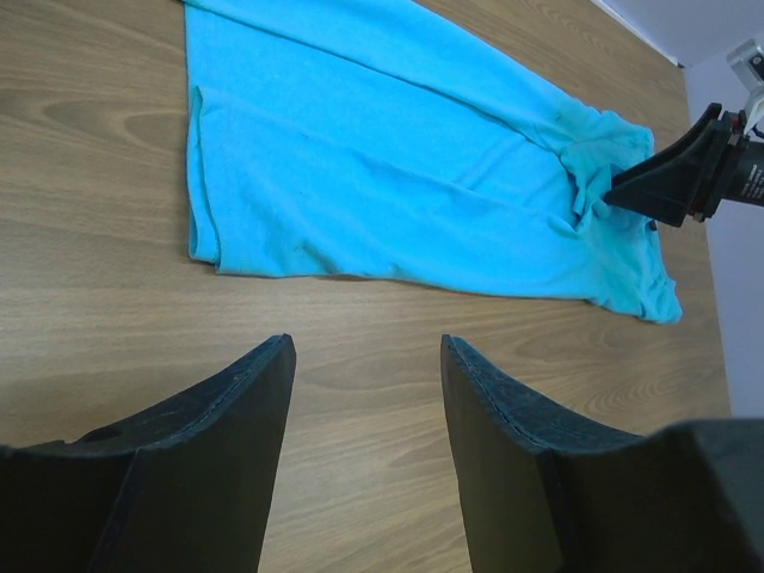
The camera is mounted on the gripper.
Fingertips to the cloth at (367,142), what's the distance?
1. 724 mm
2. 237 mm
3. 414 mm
2.
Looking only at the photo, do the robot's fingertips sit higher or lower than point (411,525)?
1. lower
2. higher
2.
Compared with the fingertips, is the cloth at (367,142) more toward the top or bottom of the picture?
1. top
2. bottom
1.
